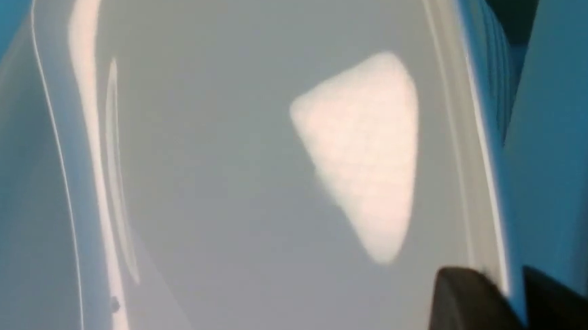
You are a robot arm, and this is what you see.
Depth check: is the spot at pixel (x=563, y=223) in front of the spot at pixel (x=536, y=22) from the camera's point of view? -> Yes
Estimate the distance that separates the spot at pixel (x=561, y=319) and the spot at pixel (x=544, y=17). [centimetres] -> 12.0 cm
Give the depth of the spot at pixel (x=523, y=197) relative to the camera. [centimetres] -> 16.0 cm
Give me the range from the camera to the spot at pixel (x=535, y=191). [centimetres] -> 15.9 cm
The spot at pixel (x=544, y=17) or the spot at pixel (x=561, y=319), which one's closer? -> The spot at pixel (x=561, y=319)
